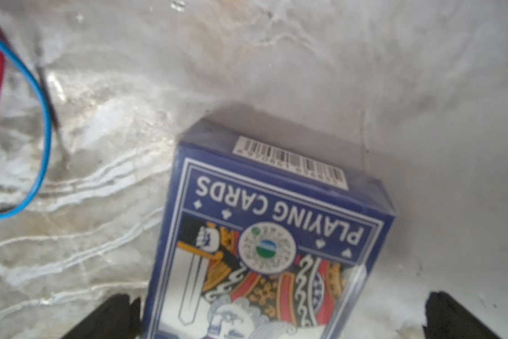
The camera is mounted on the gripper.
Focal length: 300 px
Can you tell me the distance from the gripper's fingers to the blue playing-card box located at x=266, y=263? 20 mm
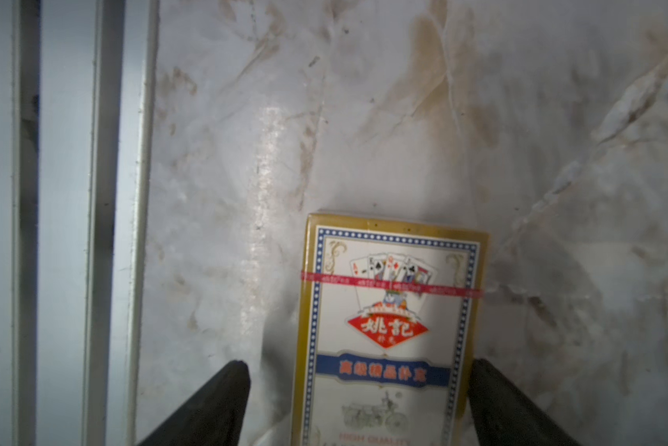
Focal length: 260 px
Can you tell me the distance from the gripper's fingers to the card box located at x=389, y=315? 26 mm
